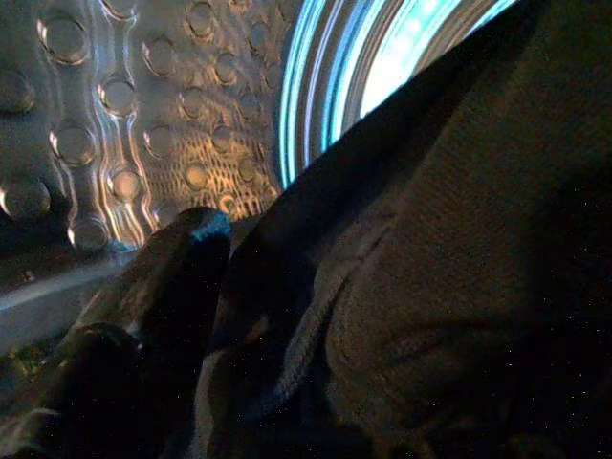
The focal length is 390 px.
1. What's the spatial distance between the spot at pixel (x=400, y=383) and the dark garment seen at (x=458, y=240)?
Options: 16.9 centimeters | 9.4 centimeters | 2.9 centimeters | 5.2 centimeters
2.9 centimeters
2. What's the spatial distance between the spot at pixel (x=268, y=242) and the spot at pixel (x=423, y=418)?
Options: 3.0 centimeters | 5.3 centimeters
5.3 centimeters
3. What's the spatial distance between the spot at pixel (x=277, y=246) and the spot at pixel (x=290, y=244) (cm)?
0.3 centimeters
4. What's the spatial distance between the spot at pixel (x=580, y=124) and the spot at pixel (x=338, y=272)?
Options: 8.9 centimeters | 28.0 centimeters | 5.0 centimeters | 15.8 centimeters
5.0 centimeters
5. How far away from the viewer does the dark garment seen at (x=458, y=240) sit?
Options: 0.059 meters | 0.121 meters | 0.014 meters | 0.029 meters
0.059 meters
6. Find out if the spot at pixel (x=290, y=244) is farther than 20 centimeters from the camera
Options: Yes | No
No
